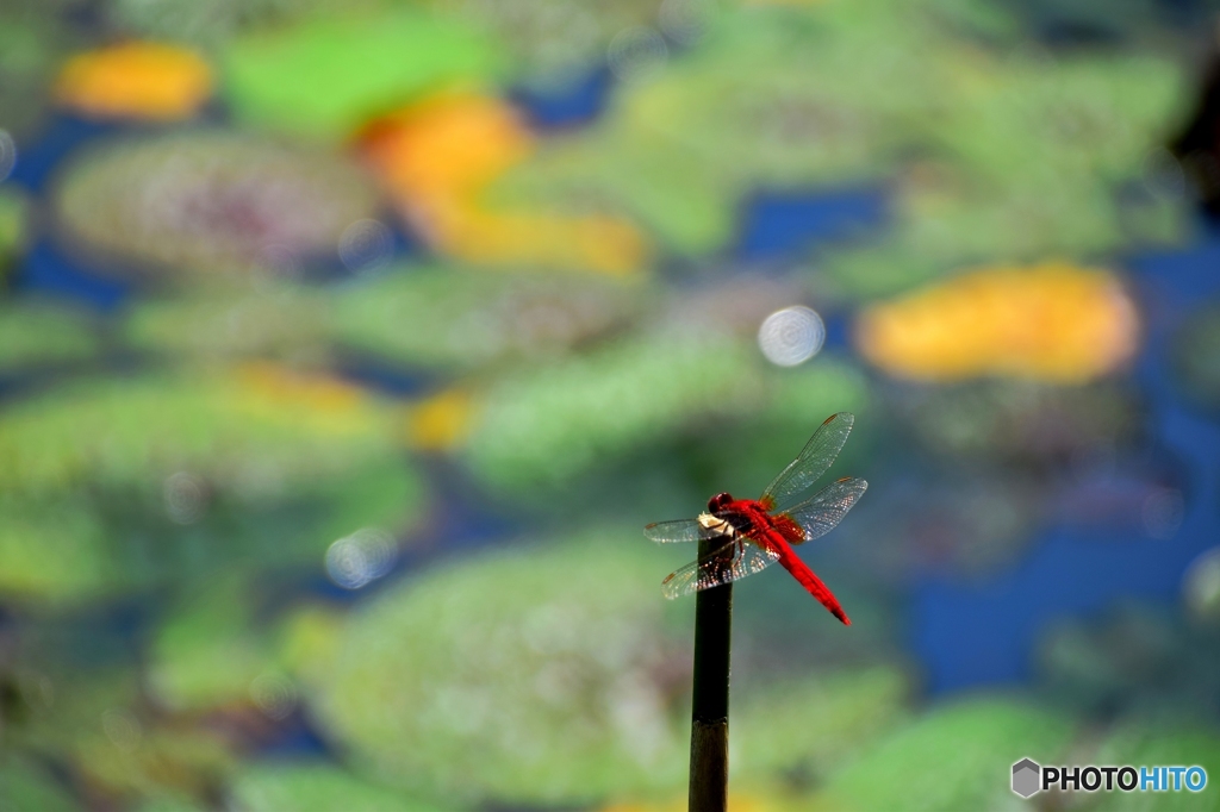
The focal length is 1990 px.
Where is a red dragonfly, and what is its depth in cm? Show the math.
Position in the image: (769, 522)
Edges: (664, 591), (854, 422)
Size in the image = √((854 − 664)² + (591 − 422)²) = 254 px
Actual size ≈ 5.9 cm
Distance from the camera = focal length × actual size / size in the image = 1990 × 5.9 / 254 = 46.2 cm
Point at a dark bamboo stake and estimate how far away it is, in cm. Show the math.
Position in the image: (711, 694)
Edges: (707, 811), (716, 538)
Size in the image = √((716 − 707)² + (811 − 538)²) = 273 px
Actual size ≈ 6.1 cm
Distance from the camera = focal length × actual size / size in the image = 1990 × 6.1 / 273 = 44.5 cm
